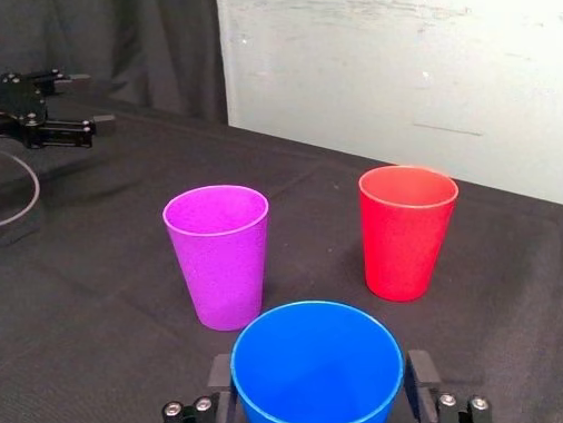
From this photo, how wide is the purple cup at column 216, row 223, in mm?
I'd say 53 mm.
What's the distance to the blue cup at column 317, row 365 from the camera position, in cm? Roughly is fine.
Roughly 19 cm.
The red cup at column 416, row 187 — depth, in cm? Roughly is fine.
Somewhere near 32 cm.
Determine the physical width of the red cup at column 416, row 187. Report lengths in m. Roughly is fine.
My estimate is 0.05 m.
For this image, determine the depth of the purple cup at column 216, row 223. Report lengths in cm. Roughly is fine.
It's about 30 cm away.
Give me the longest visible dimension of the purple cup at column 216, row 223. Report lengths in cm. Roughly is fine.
Maybe 9 cm.
